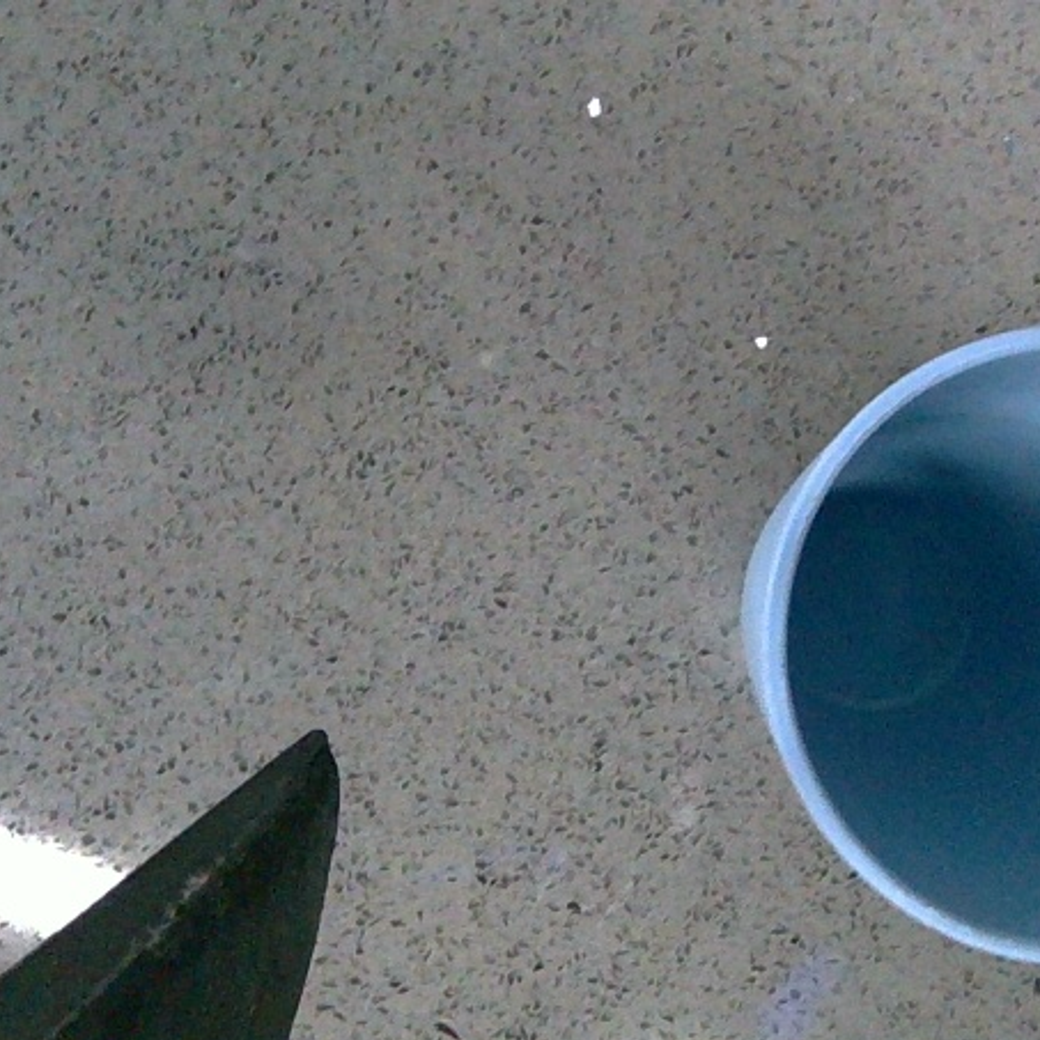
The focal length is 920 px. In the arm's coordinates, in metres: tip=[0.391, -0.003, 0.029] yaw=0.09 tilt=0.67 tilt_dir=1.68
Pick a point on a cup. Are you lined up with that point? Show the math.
Cup: pixel (905, 614)
Spot straight below the gripper: (657, 728)
Error right in the image ≈ 0.058 m
Error up in the image ≈ 0.027 m
Image right, in the arm's axes = (cos(yaw), sin(yaw)) = (cos(0.09), sin(0.09)) = (0.996, 0.090)
Image up, in the arm's axes = (-sin(yaw), cos(yaw)) = (-0.090, 0.996)
Move = error right × image right + error up × image up = 0.058 × (0.996, 0.090) + 0.027 × (-0.090, 0.996) = (0.055, 0.032) m
Goal = tip + move = (0.391, -0.003) + (0.055, 0.032) = (0.446, 0.029) m
Distance to move = √(0.055² + 0.032²) = 0.064 m
Lined up (within 0.02 m)? 0.064 ≥ 0.02, so no
